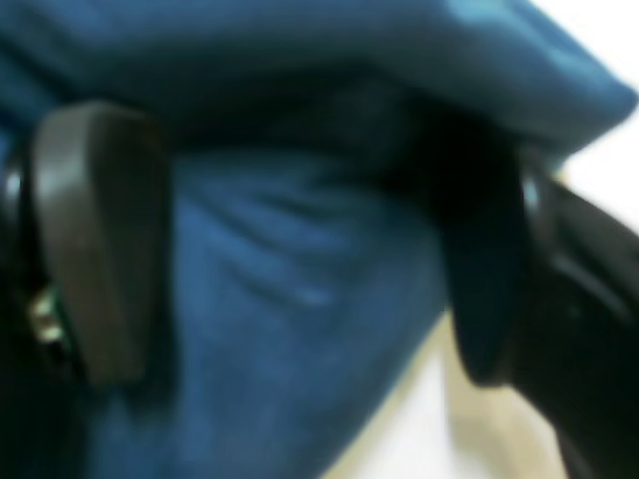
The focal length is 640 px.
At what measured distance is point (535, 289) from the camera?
84 mm

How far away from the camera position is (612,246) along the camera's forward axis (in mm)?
79

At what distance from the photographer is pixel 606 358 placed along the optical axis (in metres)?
0.07

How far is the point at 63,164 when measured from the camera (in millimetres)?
83

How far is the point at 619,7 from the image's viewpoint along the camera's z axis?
130 millimetres

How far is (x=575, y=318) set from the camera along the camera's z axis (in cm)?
7.9

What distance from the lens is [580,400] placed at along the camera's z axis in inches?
3.16
